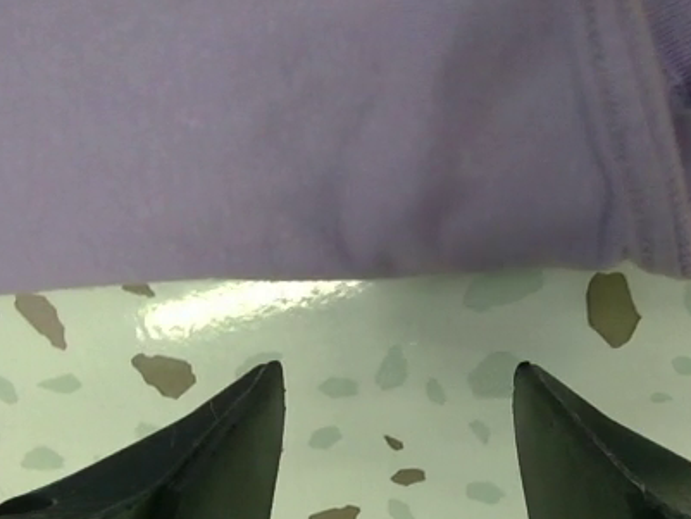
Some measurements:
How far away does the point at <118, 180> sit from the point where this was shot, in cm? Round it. 18
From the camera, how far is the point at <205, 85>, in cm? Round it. 17
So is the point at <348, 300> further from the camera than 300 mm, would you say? No
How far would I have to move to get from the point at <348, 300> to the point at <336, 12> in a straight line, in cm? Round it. 7
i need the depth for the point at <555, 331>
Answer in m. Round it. 0.17
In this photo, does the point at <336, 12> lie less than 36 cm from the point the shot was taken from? Yes
